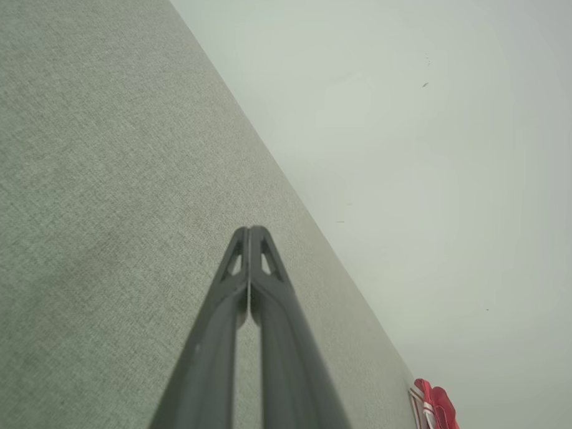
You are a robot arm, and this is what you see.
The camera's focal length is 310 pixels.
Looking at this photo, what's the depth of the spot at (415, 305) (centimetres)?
77 cm
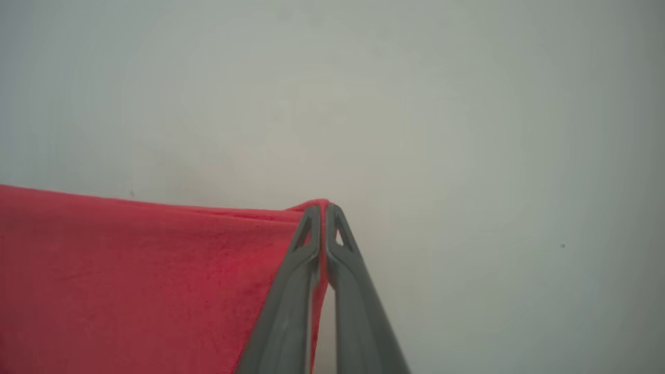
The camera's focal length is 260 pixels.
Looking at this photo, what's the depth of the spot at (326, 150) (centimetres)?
30 cm
